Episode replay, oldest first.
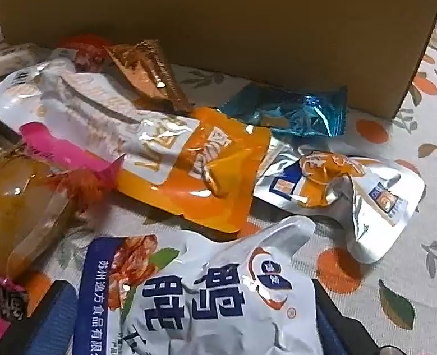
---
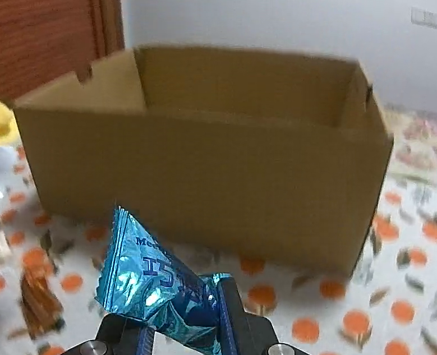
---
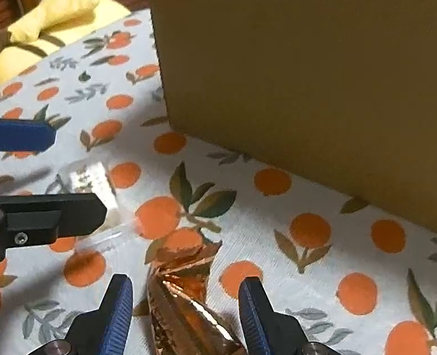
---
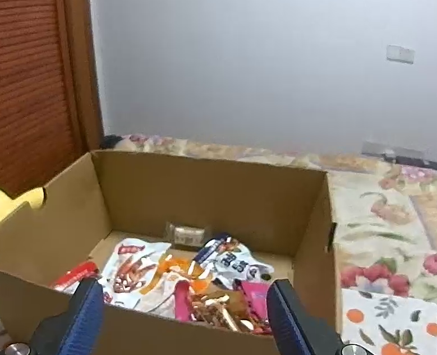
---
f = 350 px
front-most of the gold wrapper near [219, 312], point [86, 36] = gold wrapper near [219, 312]
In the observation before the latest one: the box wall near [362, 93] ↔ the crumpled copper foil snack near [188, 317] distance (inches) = 4.4
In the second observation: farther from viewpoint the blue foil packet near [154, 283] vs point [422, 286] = point [422, 286]
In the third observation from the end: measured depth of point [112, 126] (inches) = 9.5
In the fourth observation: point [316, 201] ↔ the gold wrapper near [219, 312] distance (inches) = 6.7
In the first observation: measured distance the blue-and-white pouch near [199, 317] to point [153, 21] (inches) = 6.9
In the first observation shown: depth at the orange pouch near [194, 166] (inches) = 5.7
